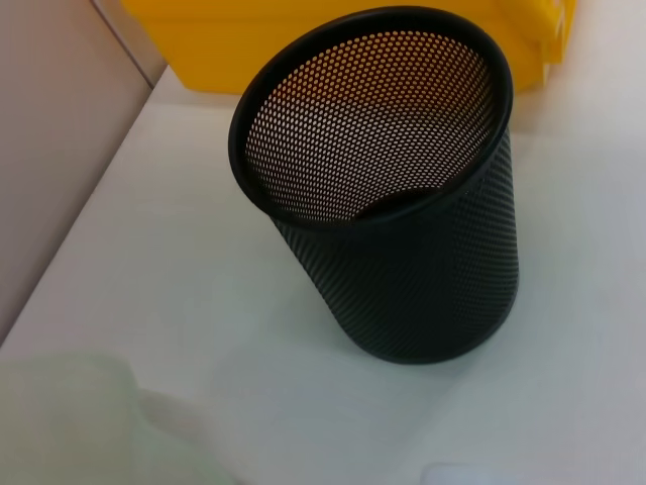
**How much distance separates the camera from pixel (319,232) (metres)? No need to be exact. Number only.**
0.16

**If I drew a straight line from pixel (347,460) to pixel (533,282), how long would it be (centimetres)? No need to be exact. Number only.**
10

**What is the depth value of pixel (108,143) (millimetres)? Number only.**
362

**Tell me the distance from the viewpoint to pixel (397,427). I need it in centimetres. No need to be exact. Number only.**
23

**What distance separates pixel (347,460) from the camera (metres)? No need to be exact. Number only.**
0.23

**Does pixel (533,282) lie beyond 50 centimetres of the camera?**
Nope.

